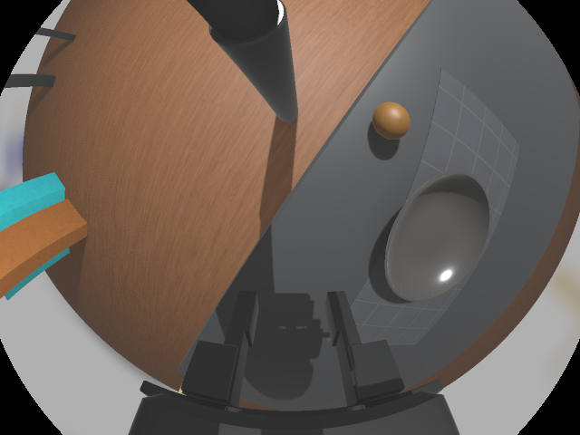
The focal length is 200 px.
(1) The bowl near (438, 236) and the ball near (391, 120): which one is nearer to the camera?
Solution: ball
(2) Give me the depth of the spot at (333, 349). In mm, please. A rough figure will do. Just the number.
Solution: 314
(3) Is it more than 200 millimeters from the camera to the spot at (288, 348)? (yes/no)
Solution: yes
